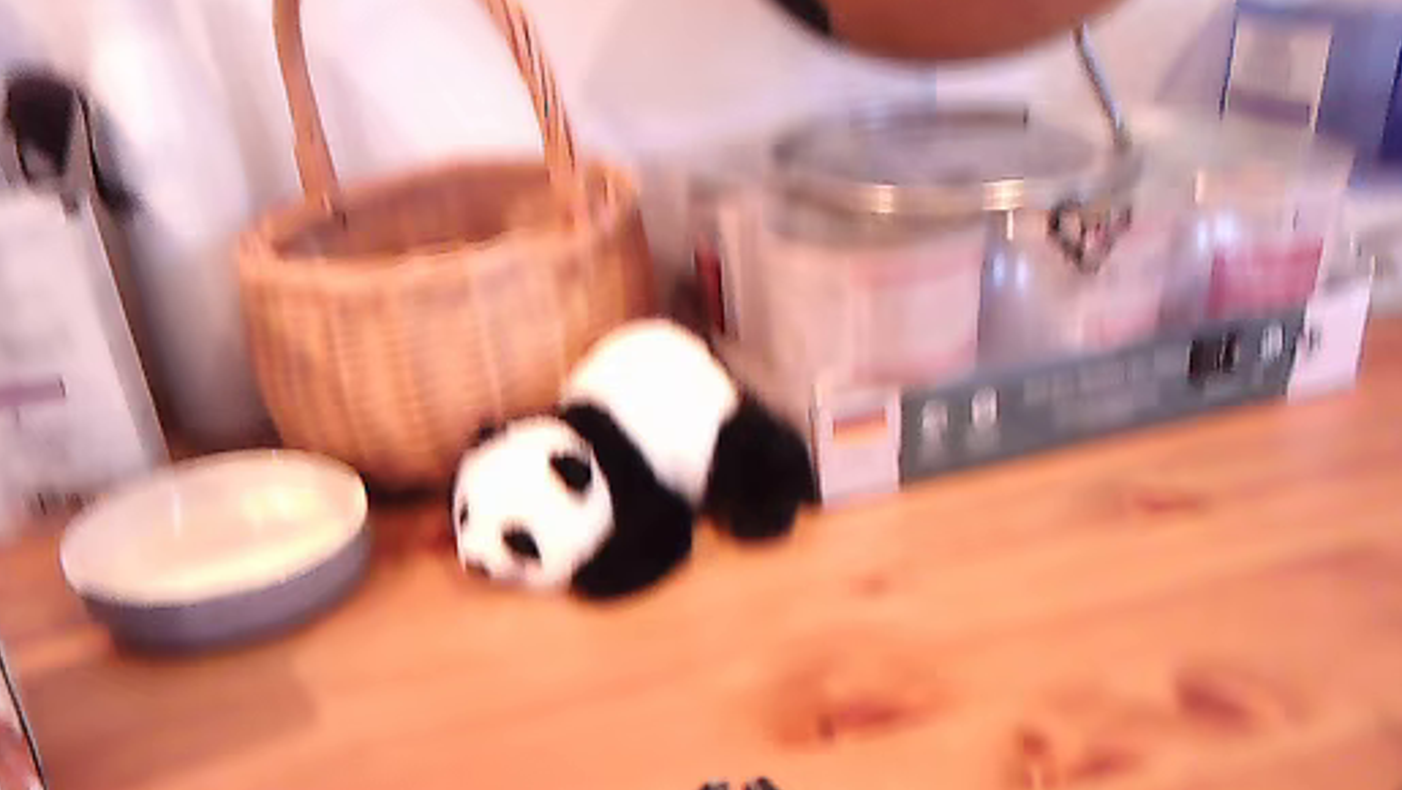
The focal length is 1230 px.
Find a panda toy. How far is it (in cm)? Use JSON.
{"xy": [581, 497], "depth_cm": 51.7}
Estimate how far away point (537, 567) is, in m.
0.519
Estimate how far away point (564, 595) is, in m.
0.525
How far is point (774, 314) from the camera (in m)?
0.566
